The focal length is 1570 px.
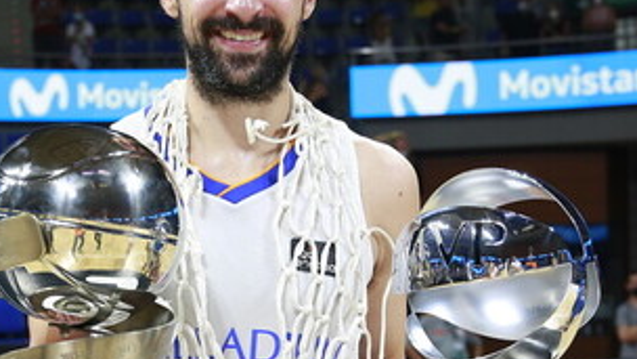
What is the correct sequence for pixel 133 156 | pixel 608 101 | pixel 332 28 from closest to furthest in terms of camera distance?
pixel 133 156, pixel 608 101, pixel 332 28

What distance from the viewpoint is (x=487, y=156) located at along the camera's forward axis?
18.4 metres

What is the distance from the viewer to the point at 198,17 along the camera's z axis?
2.11 metres

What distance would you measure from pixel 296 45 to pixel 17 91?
15.0 meters

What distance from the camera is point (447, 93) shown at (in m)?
17.7

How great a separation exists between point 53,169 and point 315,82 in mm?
15512

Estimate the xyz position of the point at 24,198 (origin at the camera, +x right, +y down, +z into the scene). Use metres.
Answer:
(-0.32, 0.02, 1.69)

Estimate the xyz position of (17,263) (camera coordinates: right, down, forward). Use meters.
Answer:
(-0.33, 0.09, 1.68)

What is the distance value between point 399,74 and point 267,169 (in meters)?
15.5

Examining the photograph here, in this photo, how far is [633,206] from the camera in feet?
65.2

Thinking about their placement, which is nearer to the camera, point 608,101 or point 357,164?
point 357,164

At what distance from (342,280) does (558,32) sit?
17.0m

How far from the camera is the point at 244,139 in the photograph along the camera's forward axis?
2259mm

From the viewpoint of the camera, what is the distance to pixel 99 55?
61.6 feet

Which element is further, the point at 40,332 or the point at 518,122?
the point at 518,122

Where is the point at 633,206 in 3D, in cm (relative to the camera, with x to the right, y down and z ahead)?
(392, 35, 1988)

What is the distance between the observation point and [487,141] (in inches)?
704

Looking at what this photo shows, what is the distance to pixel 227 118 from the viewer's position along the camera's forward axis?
7.35ft

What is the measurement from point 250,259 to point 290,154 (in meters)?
0.19

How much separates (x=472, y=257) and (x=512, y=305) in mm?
86

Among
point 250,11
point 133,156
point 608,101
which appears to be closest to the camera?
point 133,156

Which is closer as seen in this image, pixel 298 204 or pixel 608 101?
pixel 298 204

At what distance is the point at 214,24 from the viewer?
6.90ft
